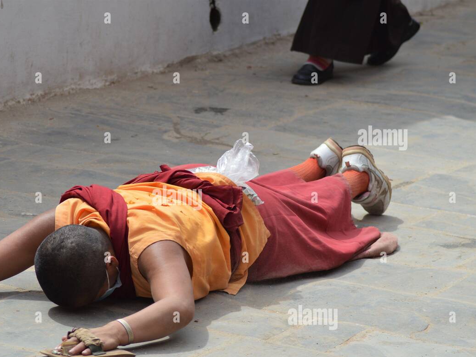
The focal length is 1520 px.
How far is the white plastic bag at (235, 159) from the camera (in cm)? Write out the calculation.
Edges: (250, 143), (220, 174)
Physical span ≈ 16.9 cm
Span in the image = √((250 − 220)² + (174 − 143)²) = 43 px
Depth = focal length × physical span / span in the image = 1520 × 16.9 / 43 = 597.4 cm
